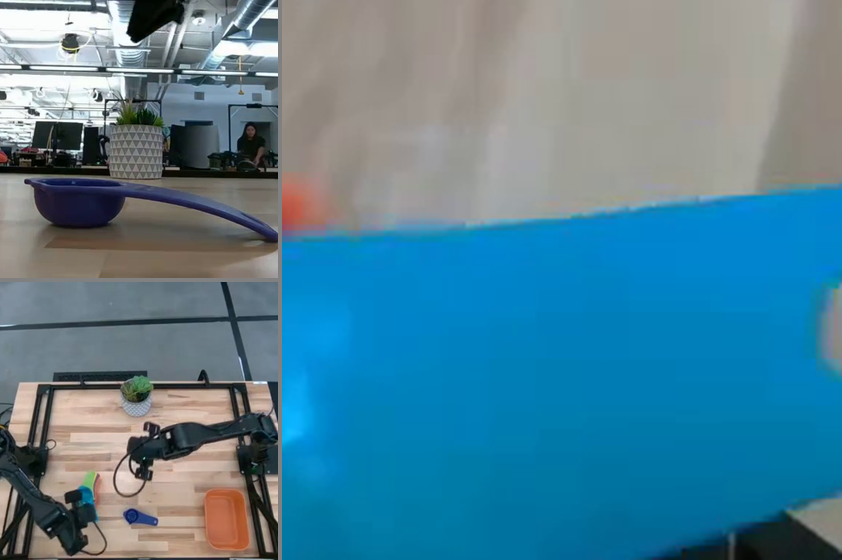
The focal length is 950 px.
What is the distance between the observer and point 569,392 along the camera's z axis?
3.68 inches

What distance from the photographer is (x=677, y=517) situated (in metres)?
0.094

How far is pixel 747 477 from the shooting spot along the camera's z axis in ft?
0.320

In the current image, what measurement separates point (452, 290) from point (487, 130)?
0.069 meters

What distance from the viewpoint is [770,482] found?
3.88 inches

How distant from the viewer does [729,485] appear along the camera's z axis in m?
0.097

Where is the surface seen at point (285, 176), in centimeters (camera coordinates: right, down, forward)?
(-4.5, -1.7, 16.3)

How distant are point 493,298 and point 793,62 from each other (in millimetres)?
81

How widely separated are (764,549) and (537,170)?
8.5 centimetres

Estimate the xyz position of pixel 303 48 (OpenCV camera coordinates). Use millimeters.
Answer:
(-42, -38, 164)

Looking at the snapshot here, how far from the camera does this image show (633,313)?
0.098 metres

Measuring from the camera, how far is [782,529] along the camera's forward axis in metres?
0.093

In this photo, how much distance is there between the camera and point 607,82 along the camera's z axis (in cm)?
15.6

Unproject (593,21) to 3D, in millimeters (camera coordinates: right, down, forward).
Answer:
(5, -41, 157)

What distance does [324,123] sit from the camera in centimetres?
16.3
